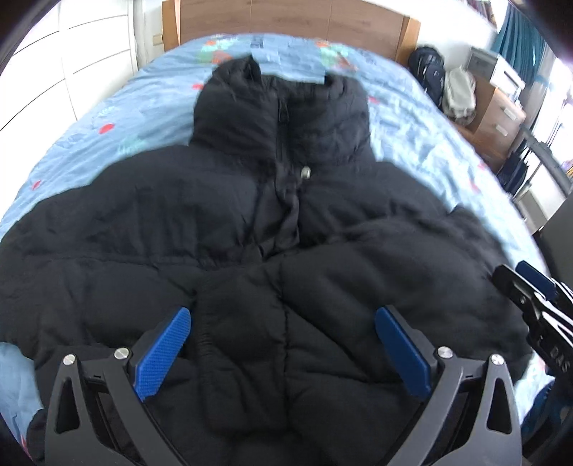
- point-to-point distance the black coat at x=251, y=251–the spot at pixel x=222, y=357 (mm): 86
- point-to-point distance the spot at pixel x=284, y=111–the spot at pixel x=222, y=293 (mm): 223
- estimated depth of the spot at pixel x=120, y=126 (mm): 364
- lens-to-spot at pixel x=222, y=293 distance (mm): 146
